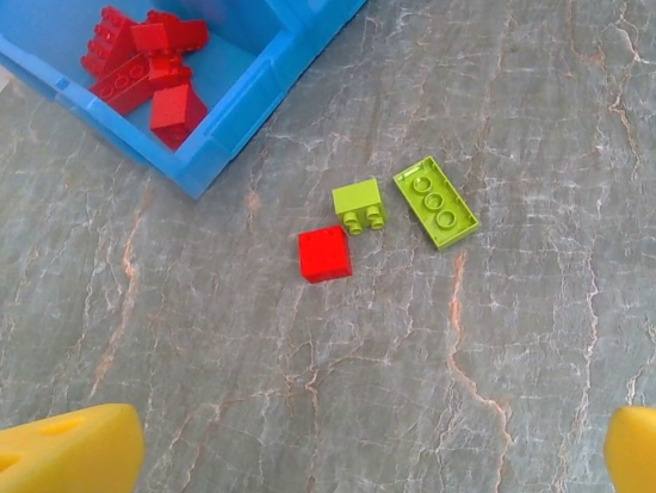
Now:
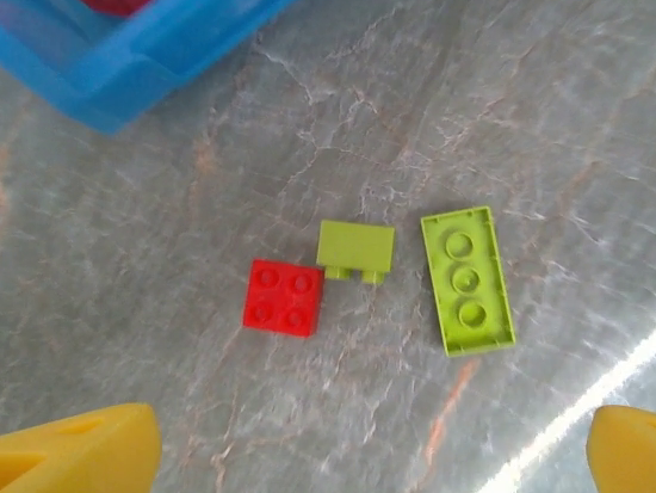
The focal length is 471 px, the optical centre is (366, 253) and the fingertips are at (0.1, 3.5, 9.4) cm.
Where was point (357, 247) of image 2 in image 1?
[357, 197]
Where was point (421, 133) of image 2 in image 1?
[379, 141]
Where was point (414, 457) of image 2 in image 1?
[446, 330]
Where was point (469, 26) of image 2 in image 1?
[387, 81]
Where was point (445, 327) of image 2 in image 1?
[433, 234]
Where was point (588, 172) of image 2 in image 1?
[486, 124]
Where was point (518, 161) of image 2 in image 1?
[442, 133]
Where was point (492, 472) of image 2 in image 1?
[504, 320]
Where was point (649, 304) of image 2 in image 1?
[559, 179]
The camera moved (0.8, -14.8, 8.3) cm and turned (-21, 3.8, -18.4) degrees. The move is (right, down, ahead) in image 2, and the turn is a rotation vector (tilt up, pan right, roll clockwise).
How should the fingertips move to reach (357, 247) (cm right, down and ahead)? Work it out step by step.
In image 1: (357, 197)
Lens distortion: small
Without the rotation = (357, 197) rotated by (21, -3.8, 18.4) degrees = (373, 2)
Disparity in y = 2 − 247 = -245 px
Pixels from centre = 2 − 253 = -251 px
Depth = (focal length × move down − pixels from centre × move ahead) ÷ disparity = (471 × (-14.8) − (-251) × 8.3) ÷ (-245) = (-6970.8 − (-2083.3)) ÷ (-245) = -4887.5 ÷ (-245) = 19.9 cm
Right of the camera = (x − centre x) × depth ÷ focal length = (357 − 366) × 19.9 ÷ 471 = -0.4 cm
Down from the camera = (y − centre y) × depth ÷ focal length = (247 − 253) × 19.9 ÷ 471 = -0.3 cm
Offset = (right, down, depth) − fingertips = (-0.4, -0.3, 19.9) − (0.1, 3.5, 9.4) = (-0.5, -3.8, 10.5) cm
Is that point where the fingertips would close? no
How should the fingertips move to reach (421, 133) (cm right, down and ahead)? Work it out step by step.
In image 1: (379, 141)
Lens distortion: small
Without the rotation = (379, 141) rotated by (21, -3.8, 18.4) degrees = (419, -58)
Disparity in y = -58 − 133 = -191 px
Pixels from centre = -58 − 253 = -311 px
Depth = (focal length × move down − pixels from centre × move ahead) ÷ disparity = (471 × (-14.8) − (-311) × 8.3) ÷ (-191) = (-6970.8 − (-2581.3)) ÷ (-191) = -4389.5 ÷ (-191) = 23.0 cm
Right of the camera = (x − centre x) × depth ÷ focal length = (421 − 366) × 23.0 ÷ 471 = 2.7 cm
Down from the camera = (y − centre y) × depth ÷ focal length = (133 − 253) × 23.0 ÷ 471 = -5.9 cm
Offset = (right, down, depth) − fingertips = (2.7, -5.9, 23.0) − (0.1, 3.5, 9.4) = (2.6, -9.4, 13.6) cm
Is that point where the fingertips would close? no
